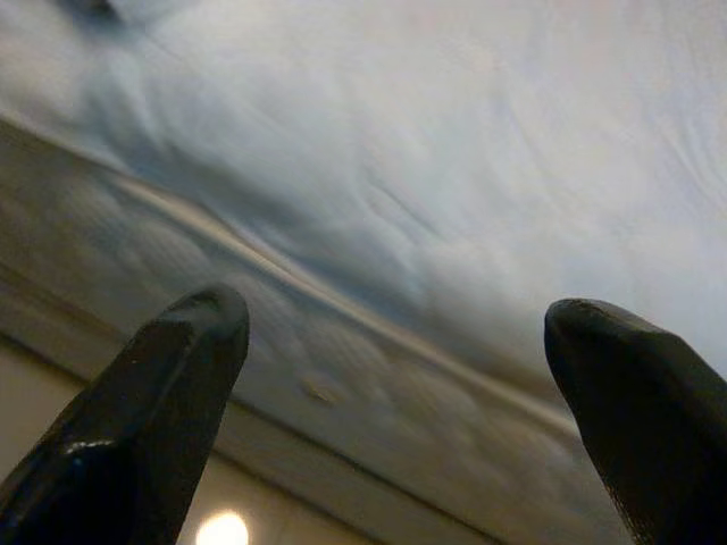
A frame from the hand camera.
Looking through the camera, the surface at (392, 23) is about 30.1 centimetres away.
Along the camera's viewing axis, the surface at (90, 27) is 25.8 centimetres out.
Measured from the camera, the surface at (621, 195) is 27.5 centimetres away.
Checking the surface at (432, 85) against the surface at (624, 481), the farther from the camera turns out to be the surface at (432, 85).
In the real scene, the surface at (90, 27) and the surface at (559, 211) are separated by 28.4 centimetres, point to point.
